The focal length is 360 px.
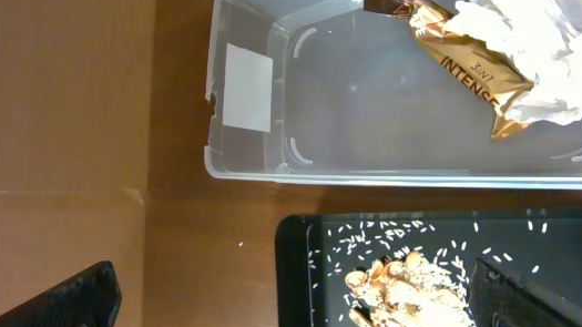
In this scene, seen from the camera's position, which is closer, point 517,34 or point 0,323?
point 0,323

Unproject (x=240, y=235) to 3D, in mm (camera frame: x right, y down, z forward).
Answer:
(-63, 88, 448)

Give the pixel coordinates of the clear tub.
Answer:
(385, 118)

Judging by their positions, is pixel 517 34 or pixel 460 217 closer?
pixel 517 34

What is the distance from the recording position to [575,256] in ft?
0.774

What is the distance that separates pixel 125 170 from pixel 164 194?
0.077 metres

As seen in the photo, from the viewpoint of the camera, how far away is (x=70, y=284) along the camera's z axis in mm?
79

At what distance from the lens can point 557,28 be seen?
0.214 metres

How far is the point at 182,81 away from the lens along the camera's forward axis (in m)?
0.551

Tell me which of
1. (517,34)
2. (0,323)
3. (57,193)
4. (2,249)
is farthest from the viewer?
(57,193)

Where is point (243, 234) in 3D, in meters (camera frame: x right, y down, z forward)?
(-0.058, 0.086, 0.444)

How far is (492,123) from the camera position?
268mm

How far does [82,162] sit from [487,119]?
51.9 centimetres

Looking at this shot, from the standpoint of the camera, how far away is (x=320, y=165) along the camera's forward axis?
0.369m

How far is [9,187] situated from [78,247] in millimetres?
119

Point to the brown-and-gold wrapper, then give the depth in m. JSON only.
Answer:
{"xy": [457, 51], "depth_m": 0.263}

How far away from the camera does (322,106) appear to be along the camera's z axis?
0.372m

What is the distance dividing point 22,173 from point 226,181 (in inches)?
10.45

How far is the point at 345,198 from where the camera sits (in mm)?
355
